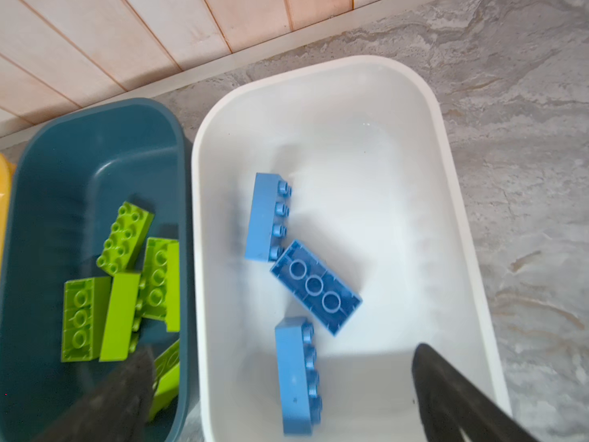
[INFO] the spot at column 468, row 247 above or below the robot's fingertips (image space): above
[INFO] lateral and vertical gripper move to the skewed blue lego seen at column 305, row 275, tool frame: right: 0.01 m, then down: 0.04 m
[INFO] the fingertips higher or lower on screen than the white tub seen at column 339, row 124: lower
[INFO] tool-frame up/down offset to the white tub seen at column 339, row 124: up: 0.04 m
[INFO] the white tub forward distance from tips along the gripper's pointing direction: 0.18 m
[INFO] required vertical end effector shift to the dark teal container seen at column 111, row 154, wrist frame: up: 0.01 m
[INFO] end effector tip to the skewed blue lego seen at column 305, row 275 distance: 0.11 m
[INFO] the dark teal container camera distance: 0.28 m
